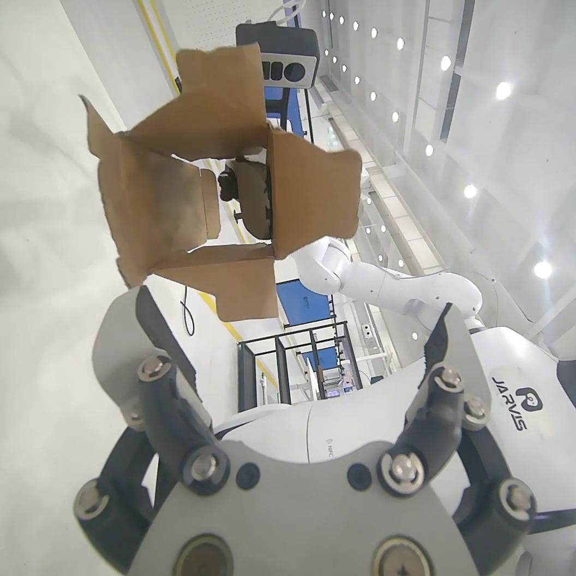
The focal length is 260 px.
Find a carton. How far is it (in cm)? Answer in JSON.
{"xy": [161, 204], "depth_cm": 15.7}
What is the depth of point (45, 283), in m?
0.240
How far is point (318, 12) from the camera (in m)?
5.584
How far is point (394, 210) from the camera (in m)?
6.096
